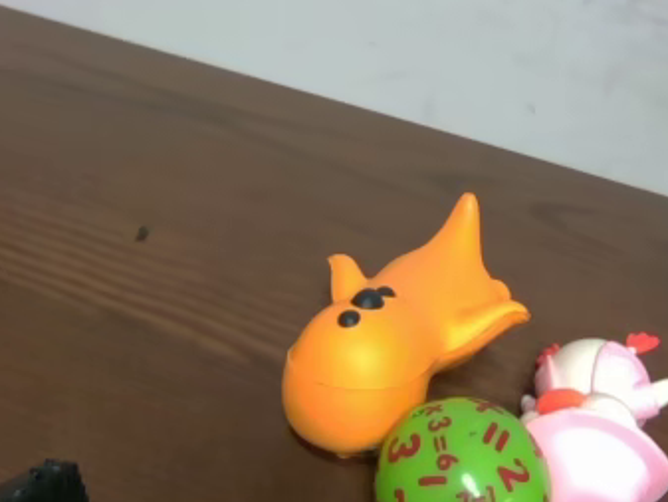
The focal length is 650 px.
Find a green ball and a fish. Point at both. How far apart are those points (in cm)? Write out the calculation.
Green ball: at (460, 493), depth ≈ 21.3 cm
Fish: at (387, 326), depth ≈ 25.5 cm
Gap across the image ≈ 5.7 cm
Depth gap = 25.5 - 21.3 = 4.2 cm
Distance = √(gap across the image² + depth gap²) = √(5.7² + 4.2²) = 7.1 cm
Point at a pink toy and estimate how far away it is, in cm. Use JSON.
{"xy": [597, 437], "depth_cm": 25.3}
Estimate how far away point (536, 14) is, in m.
0.53
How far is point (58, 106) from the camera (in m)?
0.49
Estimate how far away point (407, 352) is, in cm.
25.8
